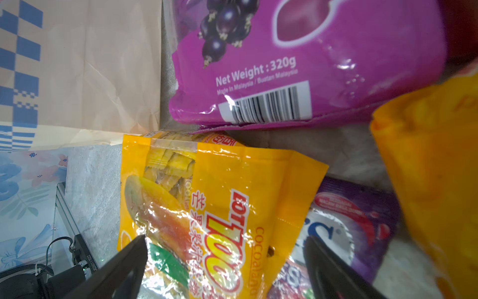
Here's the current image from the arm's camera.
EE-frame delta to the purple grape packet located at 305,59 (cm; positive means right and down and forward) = +3.4, -8.8, +2.3
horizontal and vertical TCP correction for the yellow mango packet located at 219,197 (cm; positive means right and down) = -0.7, -1.5
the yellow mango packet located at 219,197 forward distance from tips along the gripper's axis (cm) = 2.0
